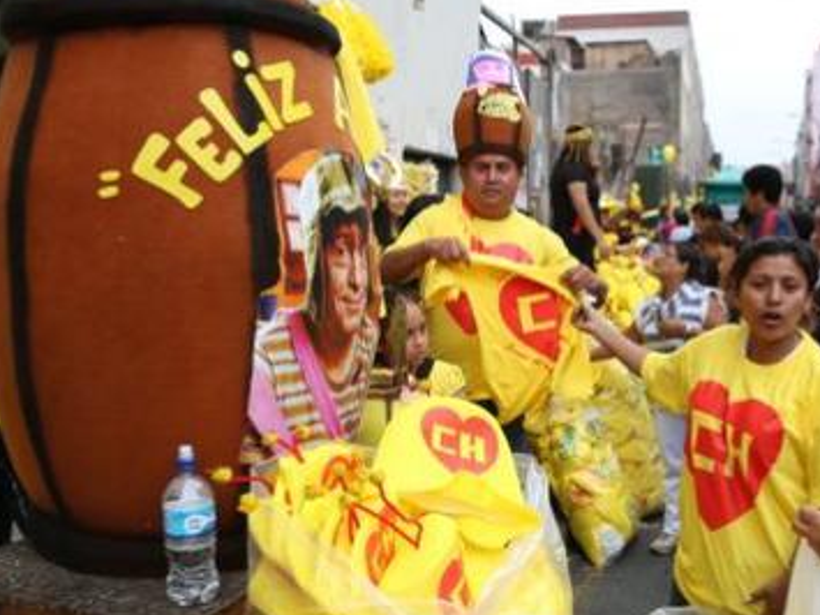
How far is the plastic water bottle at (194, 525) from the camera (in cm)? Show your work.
Edge pixels: (187, 443), (192, 606)
Physical span ≈ 27.6 cm
Apparent span = √((192 - 187)² + (606 - 443)²) = 163 px
Focal length ≈ 870 px
Depth = focal length · physical span / apparent span = 870 · 27.6 / 163 = 147.3 cm
